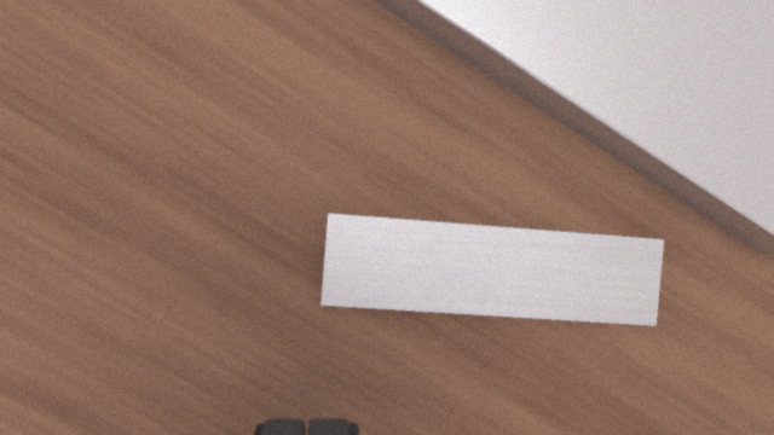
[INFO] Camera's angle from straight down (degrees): 6 degrees
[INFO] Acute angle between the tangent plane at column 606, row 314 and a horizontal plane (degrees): 0 degrees
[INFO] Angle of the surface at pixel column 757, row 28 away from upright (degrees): 90 degrees
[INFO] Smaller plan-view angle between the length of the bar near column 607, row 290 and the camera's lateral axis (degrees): 5 degrees
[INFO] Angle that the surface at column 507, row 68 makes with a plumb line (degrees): 0 degrees
